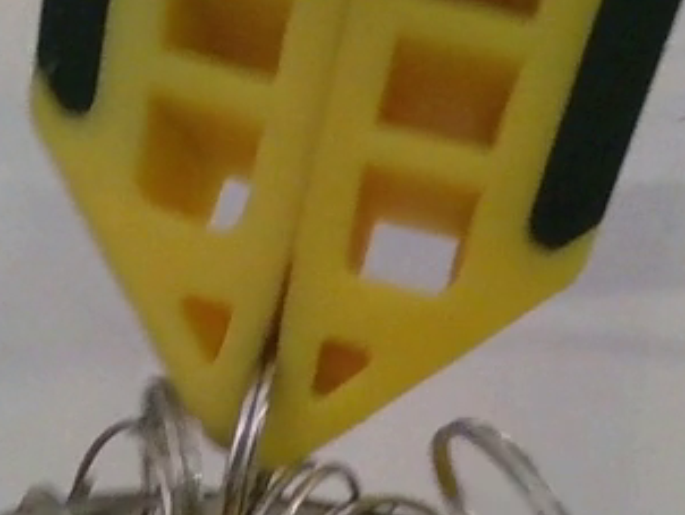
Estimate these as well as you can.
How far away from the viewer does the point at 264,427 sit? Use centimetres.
8.3 centimeters.
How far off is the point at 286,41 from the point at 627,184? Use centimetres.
34.0 centimeters.
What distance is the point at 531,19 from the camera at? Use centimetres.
7.2 centimeters.
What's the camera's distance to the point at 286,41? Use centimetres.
7.5 centimeters.
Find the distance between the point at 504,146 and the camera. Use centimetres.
7.5 centimeters.
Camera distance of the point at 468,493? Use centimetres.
27.5 centimeters.
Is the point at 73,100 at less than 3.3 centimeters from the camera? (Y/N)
N.
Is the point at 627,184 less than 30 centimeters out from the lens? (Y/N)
N.
